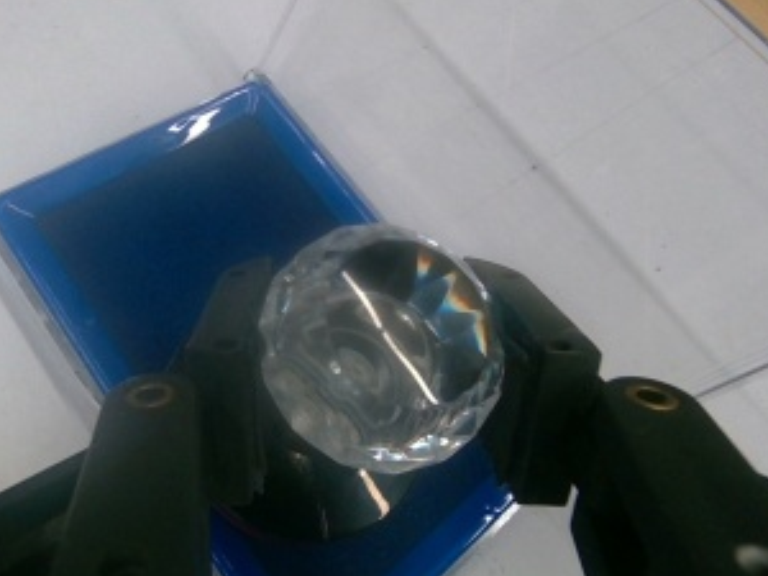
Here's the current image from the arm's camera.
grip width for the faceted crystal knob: 3.5 centimetres
